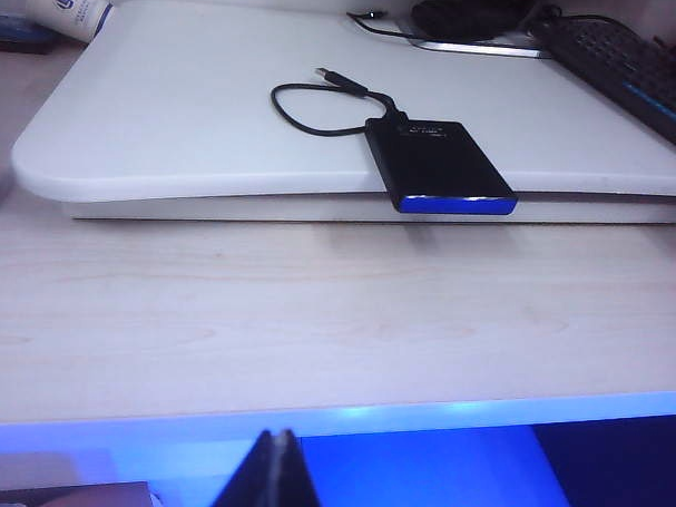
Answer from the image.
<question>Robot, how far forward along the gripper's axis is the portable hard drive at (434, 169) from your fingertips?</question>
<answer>26.5cm</answer>
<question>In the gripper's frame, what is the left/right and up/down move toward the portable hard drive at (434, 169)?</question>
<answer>right 8.0cm, down 4.7cm</answer>
